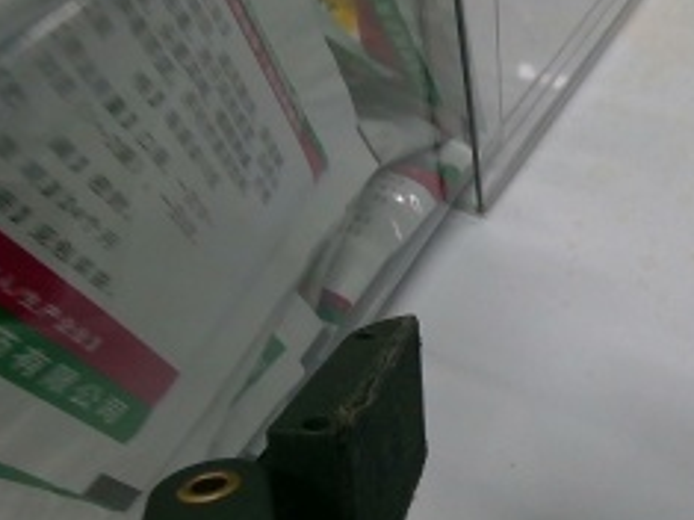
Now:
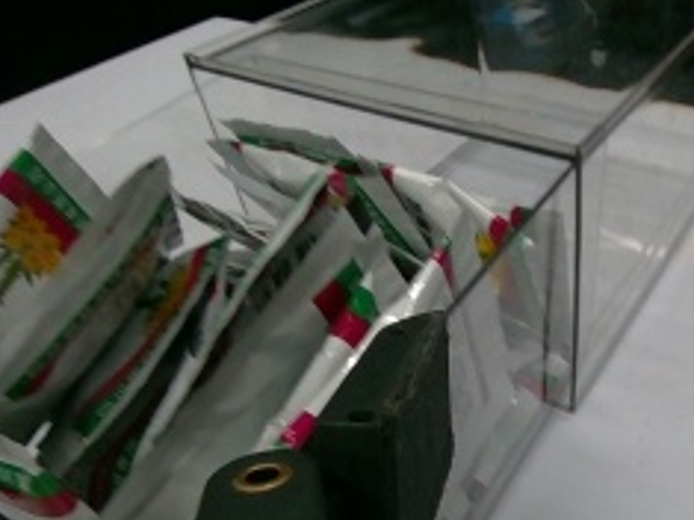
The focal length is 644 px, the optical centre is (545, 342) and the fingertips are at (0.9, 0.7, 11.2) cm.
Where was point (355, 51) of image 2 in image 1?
out of view
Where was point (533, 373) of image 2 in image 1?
[423, 163]
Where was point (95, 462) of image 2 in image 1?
out of view
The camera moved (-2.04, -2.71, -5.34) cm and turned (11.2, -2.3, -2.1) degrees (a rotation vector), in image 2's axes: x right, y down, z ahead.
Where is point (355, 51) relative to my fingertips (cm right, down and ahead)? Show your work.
Same point in image 1: out of view, so can't triangulate
Estimated depth ~ 28.8 cm
Right of the camera = (x - centre x) * depth / focal length = (355 - 545) * 28.8 / 644 = -8.5 cm
Down from the camera = (y - centre y) * depth / focal length = (51 - 342) * 28.8 / 644 = -13.0 cm
From the fingertips = (right, down, depth) - fingertips = (-8.5, -13.0, 28.8) - (0.9, 0.7, 11.2) = (-9.4, -13.7, 17.6) cm
If I closed now, would that point be between the fingertips? no
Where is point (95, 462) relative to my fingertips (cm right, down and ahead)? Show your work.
Same point in image 1: out of view, so can't triangulate
Estimated depth ~ 15.1 cm
Right of the camera = (x - centre x) * depth / focal length = (95 - 545) * 15.1 / 644 = -10.6 cm
Down from the camera = (y - centre y) * depth / focal length = (462 - 342) * 15.1 / 644 = 2.8 cm
From the fingertips = (right, down, depth) - fingertips = (-10.6, 2.8, 15.1) - (0.9, 0.7, 11.2) = (-11.5, 2.1, 3.9) cm
If I closed now, would that point be between the fingertips? no
